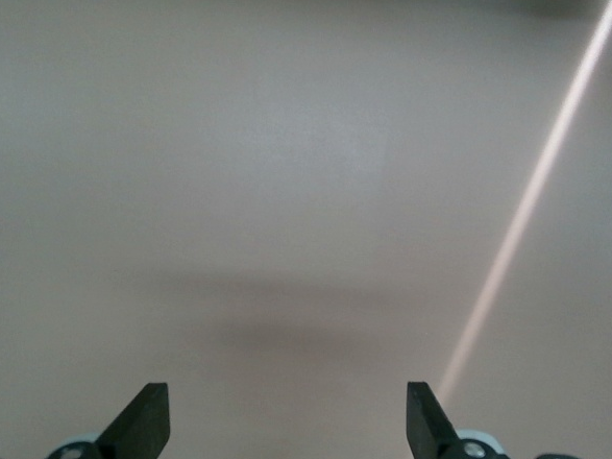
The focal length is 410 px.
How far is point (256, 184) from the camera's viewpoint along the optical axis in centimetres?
57.8

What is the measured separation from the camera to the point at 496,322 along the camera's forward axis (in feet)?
1.961

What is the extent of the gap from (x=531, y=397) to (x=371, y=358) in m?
0.258

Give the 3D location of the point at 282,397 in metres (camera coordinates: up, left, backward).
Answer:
(-0.254, 0.036, -0.604)

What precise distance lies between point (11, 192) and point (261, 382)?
17.65 inches

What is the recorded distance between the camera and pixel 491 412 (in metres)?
0.609

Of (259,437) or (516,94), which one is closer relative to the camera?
(516,94)

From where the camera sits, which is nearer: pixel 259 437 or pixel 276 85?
pixel 276 85

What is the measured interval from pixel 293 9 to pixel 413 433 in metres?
0.566

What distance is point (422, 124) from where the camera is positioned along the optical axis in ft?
1.881

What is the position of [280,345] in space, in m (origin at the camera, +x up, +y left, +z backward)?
(-0.172, 0.037, -0.597)

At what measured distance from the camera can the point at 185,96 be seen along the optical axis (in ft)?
1.861

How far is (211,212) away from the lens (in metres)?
0.581

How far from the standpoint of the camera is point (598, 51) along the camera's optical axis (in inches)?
22.33

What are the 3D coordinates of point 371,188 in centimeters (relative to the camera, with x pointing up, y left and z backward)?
(5.9, -9.5, -58.0)

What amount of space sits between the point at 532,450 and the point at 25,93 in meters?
0.915

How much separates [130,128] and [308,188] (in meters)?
0.261

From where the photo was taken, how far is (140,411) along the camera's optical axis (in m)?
0.128

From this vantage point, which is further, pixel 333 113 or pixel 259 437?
pixel 259 437

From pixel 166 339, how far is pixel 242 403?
0.149 metres

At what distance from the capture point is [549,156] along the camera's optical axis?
579 mm
